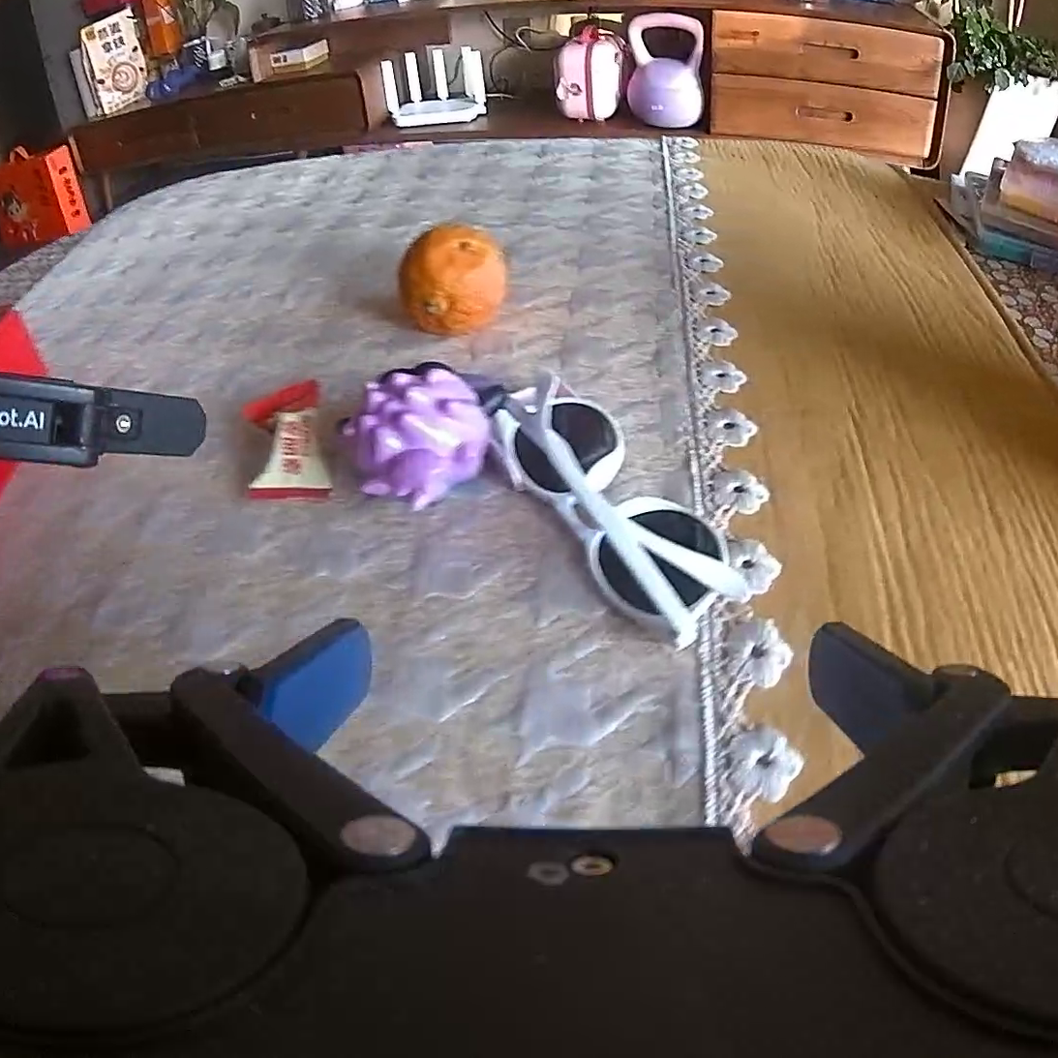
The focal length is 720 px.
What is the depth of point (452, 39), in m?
1.583
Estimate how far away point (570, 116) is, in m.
1.536
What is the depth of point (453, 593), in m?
0.234
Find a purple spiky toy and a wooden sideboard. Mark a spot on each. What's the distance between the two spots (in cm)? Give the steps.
Purple spiky toy: pixel (417, 435), depth ≈ 23.5 cm
Wooden sideboard: pixel (831, 73), depth ≈ 131.5 cm
Gap in the image plane ≈ 98.9 cm
Depth gap = 131.5 - 23.5 = 108.0 cm
Distance = sqrt(gap in the image plane^2 + depth gap^2) = sqrt(98.9^2 + 108.0^2) = 146.4 cm
